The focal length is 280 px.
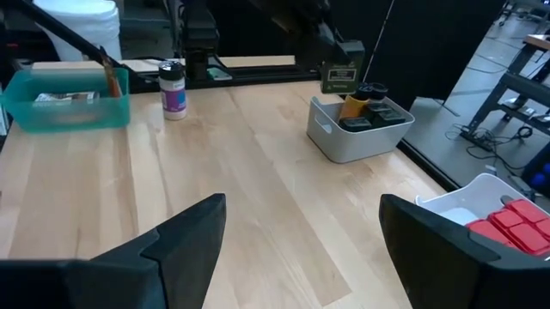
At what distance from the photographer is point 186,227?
73mm

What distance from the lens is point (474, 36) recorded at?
8.040 feet

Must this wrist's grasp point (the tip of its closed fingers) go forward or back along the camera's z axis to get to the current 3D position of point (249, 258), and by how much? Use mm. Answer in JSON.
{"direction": "forward", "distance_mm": 265}

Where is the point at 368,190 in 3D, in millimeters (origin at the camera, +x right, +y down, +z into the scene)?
(166, 62, 510)

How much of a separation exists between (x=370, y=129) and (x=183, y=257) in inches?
19.86

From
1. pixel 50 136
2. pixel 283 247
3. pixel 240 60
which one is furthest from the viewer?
pixel 240 60

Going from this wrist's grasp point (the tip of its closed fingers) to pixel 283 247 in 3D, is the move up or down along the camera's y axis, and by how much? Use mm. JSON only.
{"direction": "down", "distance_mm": 111}

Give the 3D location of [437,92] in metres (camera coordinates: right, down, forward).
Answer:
(1.647, -0.656, 2.839)

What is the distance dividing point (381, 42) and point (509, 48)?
13.110 ft

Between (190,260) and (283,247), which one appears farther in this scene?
(283,247)

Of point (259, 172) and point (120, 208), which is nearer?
point (120, 208)

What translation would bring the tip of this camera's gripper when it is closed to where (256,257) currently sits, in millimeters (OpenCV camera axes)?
(-39, 120, 268)

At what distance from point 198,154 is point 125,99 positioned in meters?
0.174

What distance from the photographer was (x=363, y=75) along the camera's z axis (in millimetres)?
1727

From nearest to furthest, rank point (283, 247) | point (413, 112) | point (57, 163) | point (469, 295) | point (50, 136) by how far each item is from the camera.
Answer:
point (469, 295)
point (283, 247)
point (57, 163)
point (50, 136)
point (413, 112)

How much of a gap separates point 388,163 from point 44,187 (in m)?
0.605

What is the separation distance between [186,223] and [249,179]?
41.3cm

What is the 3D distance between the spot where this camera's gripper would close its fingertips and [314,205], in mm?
364

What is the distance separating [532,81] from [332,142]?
264.6 centimetres

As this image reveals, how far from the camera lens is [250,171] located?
0.502 meters

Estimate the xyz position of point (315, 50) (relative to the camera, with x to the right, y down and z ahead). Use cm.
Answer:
(4.8, -13.3, 34.8)

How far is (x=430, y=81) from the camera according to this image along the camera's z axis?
8.801 feet

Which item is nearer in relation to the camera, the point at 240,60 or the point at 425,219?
the point at 425,219

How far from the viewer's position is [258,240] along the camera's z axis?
1.302ft

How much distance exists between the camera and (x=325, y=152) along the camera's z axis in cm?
56.4

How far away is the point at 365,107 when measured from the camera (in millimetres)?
580

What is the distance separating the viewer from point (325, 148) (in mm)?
560
